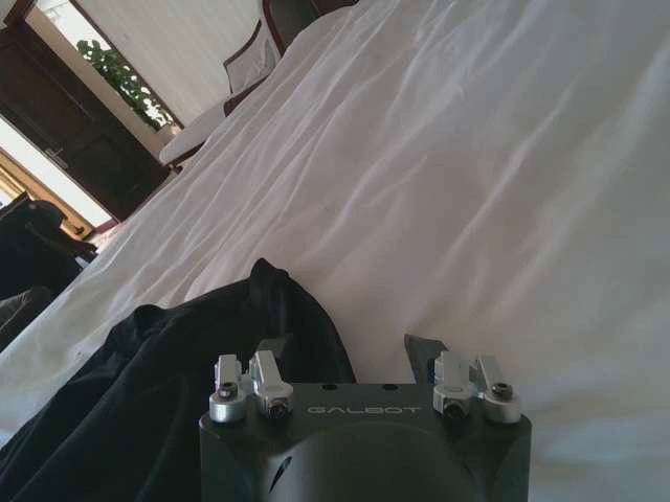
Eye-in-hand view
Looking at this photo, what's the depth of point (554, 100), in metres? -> 0.278m
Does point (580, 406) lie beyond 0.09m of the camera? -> yes
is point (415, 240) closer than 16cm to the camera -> no
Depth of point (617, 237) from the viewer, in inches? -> 6.9in
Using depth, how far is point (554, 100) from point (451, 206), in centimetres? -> 11.1cm
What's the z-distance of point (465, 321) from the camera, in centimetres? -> 18.7cm
